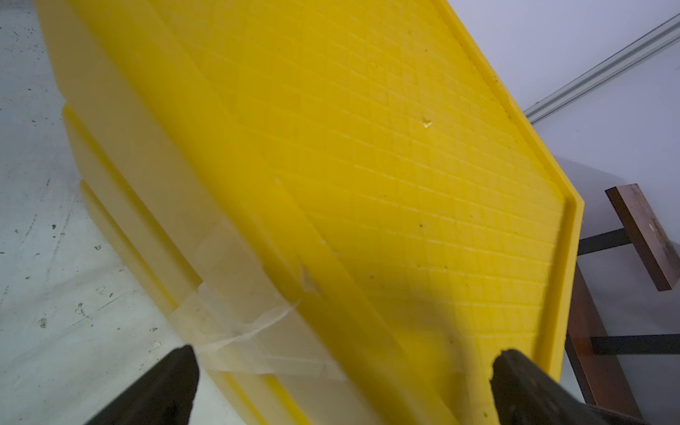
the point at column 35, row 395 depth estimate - 0.208 m
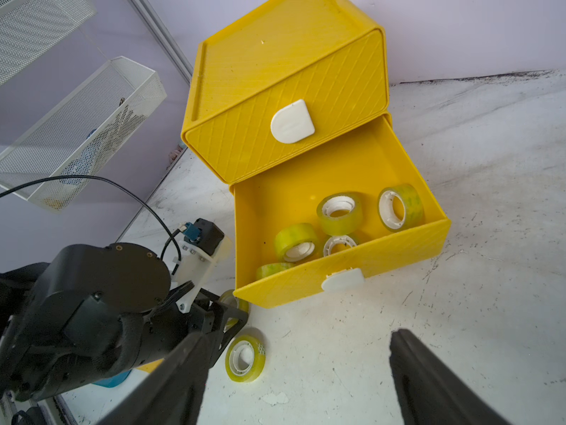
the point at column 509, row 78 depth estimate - 0.362 m
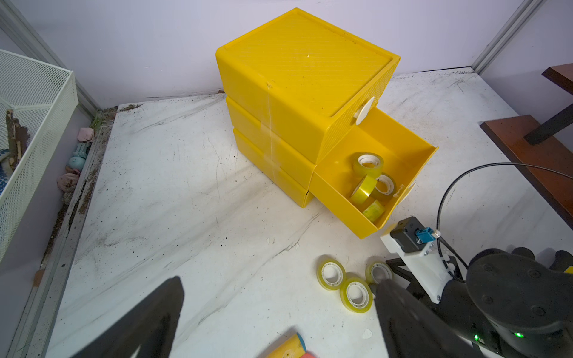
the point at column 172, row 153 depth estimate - 0.476 m
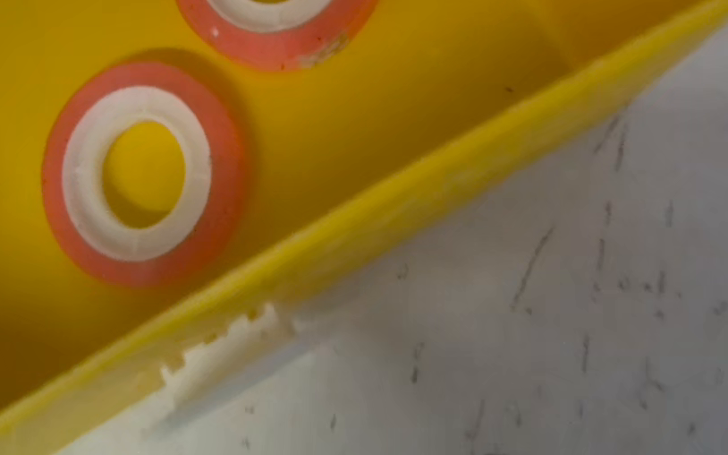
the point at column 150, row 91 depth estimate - 0.145 m
